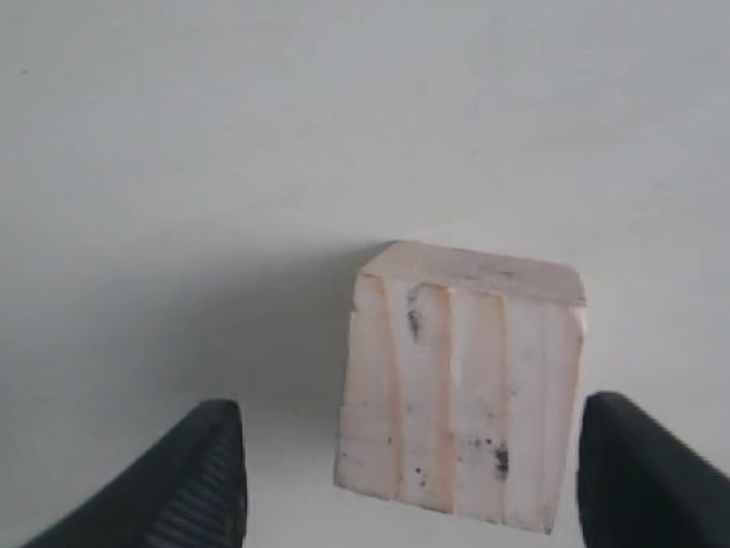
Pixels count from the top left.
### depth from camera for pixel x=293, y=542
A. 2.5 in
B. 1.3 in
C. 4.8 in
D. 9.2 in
D

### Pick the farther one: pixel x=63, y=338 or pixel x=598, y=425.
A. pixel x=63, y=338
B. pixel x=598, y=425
A

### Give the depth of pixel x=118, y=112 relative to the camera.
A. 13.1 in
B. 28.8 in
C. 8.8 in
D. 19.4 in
C

